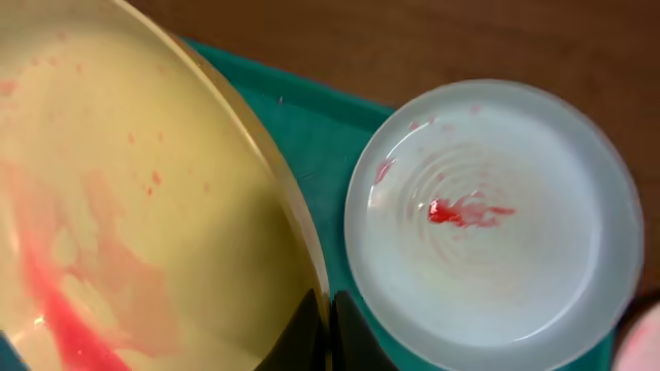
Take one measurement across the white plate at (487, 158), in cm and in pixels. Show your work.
True size: about 18.6 cm
Edges: (345, 225), (640, 225)
Size in the image = 640 - 345 = 295 px
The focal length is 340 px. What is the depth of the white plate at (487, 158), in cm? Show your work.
Depth = focal length * true size / size in the image = 340 * 18.6 / 295 = 21.4 cm
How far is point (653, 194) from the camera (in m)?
0.248
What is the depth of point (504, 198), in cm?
22.5
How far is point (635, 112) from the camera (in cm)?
26.2
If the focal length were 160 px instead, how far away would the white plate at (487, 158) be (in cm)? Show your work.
Depth = focal length * true size / size in the image = 160 * 18.6 / 295 = 10.1 cm
